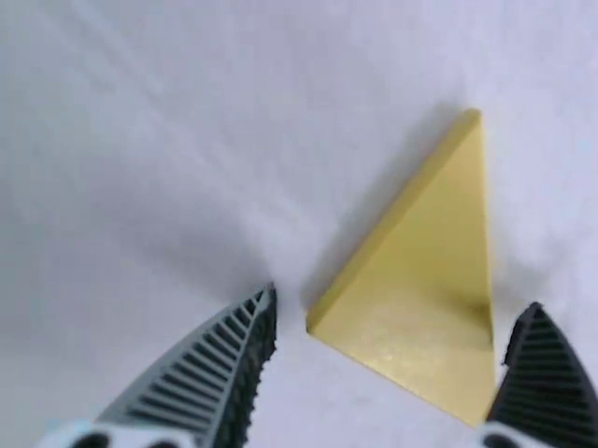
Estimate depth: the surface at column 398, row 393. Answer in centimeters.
12.8
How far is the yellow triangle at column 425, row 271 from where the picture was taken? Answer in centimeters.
11.0
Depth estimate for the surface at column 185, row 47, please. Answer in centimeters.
9.5
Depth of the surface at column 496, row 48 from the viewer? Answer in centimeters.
9.2
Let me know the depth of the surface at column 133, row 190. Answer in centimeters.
10.3
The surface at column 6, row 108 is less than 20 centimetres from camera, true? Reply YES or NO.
YES
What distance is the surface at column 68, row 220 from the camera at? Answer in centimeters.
10.7
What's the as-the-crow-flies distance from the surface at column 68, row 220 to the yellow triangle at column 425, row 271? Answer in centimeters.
9.2
